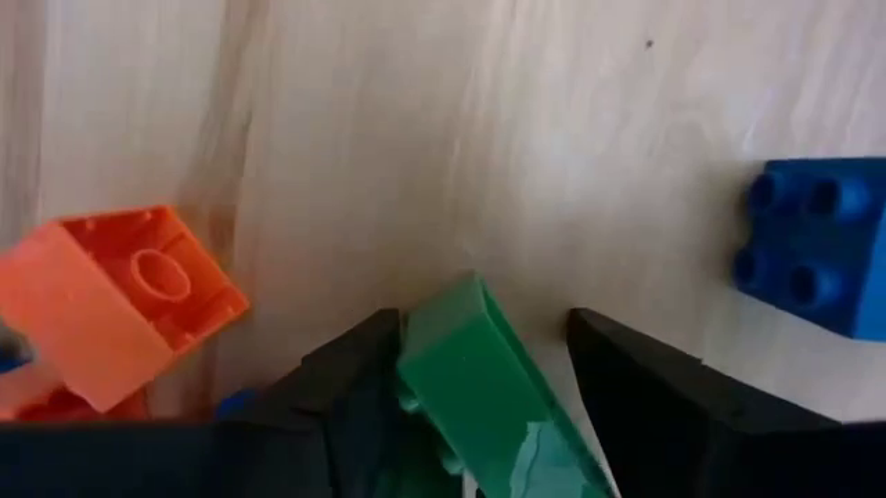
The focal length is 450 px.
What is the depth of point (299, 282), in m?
0.109
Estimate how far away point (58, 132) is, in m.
0.102
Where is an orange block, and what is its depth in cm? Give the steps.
Position in the image: (118, 295)
Edges: (55, 220), (168, 365)
Size in pixels = sqrt((168 - 55)^2 + (365 - 220)^2) = 184 px
Actual size ≈ 3.1 cm
Depth = focal length * actual size / size in pixels = 450 * 3.1 / 184 = 7.6 cm
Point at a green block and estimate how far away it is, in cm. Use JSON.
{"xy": [472, 378], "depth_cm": 8.0}
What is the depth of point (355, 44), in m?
0.099
